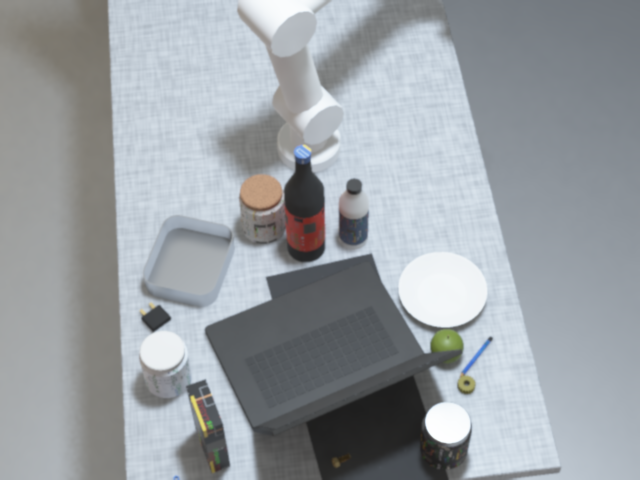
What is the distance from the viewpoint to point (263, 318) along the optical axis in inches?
91.12

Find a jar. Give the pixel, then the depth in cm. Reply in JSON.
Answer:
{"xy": [165, 364], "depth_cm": 215.5}

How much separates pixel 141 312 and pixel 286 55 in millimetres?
562

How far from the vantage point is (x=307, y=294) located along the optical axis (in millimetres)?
2343

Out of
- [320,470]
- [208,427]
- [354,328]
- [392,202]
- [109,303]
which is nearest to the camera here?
[208,427]

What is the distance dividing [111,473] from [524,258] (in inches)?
48.29

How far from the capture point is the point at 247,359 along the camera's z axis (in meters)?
2.26

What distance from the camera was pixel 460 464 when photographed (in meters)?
2.15

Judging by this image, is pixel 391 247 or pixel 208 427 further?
pixel 391 247

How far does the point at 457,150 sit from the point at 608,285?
913mm

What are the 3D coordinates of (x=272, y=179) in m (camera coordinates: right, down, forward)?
(-0.091, -0.117, 2.362)

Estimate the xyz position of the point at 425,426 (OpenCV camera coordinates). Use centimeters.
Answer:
(17.9, 31.7, 208.3)

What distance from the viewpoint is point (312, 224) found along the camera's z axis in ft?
7.54

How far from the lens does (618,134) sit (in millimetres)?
3555

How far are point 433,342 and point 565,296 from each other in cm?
109.9

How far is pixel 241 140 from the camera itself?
8.451ft

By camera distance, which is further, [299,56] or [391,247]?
[391,247]

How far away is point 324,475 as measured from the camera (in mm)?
2147
